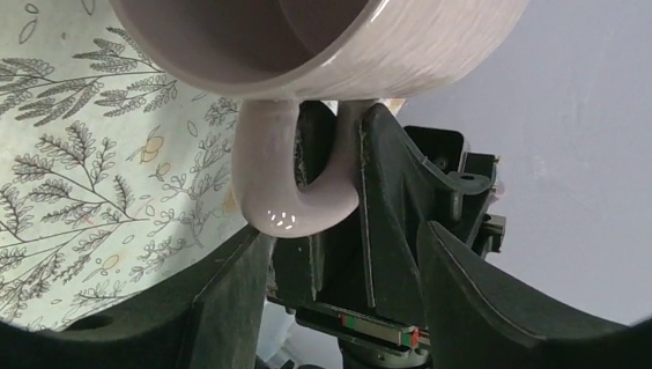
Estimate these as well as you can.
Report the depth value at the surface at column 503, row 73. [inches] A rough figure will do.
~20 in
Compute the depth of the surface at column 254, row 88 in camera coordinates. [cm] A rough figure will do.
~11 cm
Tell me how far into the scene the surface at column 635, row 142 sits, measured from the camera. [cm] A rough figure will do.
~47 cm
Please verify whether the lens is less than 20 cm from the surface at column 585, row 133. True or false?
False
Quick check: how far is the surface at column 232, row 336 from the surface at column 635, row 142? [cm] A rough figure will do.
~50 cm
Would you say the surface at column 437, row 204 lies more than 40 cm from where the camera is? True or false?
False
